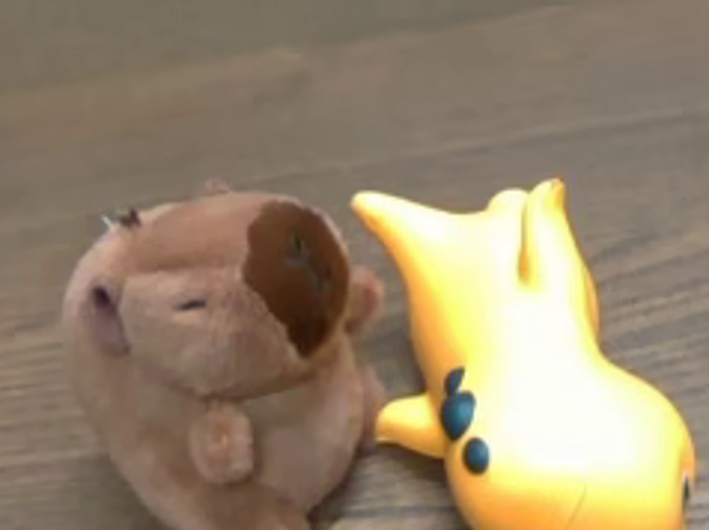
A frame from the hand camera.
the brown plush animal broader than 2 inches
yes

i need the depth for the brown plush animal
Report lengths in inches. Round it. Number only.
10

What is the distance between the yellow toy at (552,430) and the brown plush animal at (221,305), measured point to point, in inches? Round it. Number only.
3

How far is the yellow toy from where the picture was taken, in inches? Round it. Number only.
9

